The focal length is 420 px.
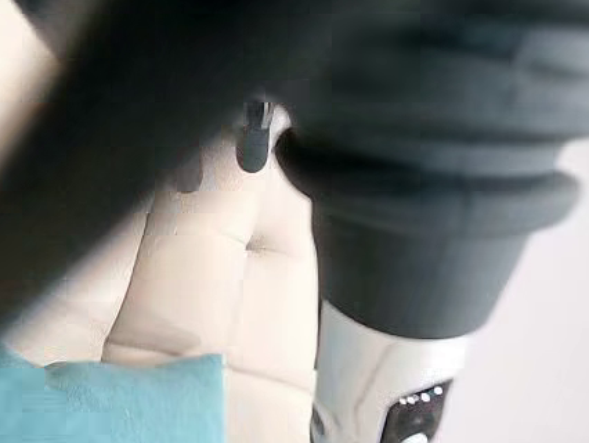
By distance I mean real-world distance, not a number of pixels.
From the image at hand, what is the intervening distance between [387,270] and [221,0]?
2.13 inches

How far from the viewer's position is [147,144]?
103 mm

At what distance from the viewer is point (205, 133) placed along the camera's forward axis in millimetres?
99

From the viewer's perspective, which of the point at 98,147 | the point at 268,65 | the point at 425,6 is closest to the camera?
the point at 425,6

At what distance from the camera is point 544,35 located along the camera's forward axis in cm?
4.8

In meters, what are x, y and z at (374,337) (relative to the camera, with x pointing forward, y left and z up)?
(0.071, -0.013, -0.020)

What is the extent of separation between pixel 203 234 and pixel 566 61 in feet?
1.94

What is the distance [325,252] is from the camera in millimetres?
69

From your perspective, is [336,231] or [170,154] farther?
[170,154]

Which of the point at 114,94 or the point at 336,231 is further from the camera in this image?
the point at 114,94

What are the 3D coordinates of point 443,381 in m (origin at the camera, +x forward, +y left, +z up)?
(0.074, -0.026, -0.028)

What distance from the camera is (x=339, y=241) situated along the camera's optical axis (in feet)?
0.22

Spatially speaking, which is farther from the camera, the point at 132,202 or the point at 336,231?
the point at 132,202

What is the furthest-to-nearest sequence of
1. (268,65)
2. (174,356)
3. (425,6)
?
(174,356), (268,65), (425,6)

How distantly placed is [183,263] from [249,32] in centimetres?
54.4

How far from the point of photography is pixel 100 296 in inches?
18.24

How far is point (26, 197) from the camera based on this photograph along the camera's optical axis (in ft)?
0.40

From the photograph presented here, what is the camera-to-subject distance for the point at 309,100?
2.33 inches

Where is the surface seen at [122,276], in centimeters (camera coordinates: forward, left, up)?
(50.2, 21.7, -6.8)

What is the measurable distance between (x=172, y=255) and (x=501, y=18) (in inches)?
22.94

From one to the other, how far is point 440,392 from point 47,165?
11.0cm

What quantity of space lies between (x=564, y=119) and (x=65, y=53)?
0.09m

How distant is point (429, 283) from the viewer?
0.208 ft
